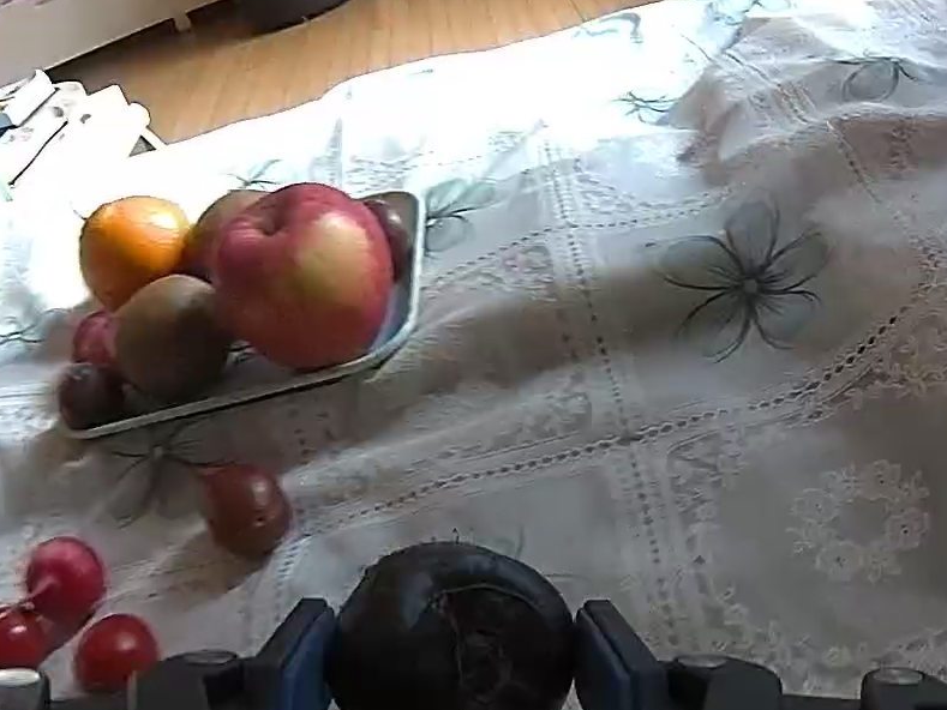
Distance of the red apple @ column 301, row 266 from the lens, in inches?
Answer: Maybe 13.5 in.
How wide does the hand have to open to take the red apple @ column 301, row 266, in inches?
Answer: Around 2.9 in, I'd say.
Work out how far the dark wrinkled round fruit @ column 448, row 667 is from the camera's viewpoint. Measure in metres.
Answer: About 0.120 m.
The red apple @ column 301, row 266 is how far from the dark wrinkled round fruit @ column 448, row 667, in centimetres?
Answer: Roughly 24.9 cm.
